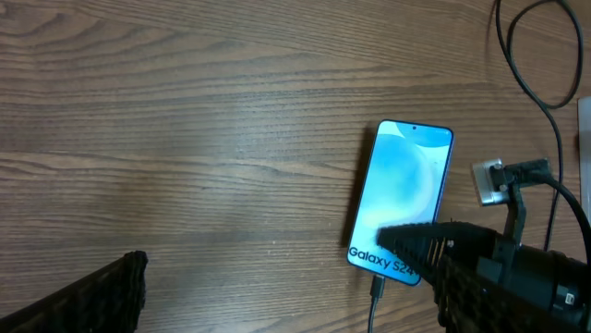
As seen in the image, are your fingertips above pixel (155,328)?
yes
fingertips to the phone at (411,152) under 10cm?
no
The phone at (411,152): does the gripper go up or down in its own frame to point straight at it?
down
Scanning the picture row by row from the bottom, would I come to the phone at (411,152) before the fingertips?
no
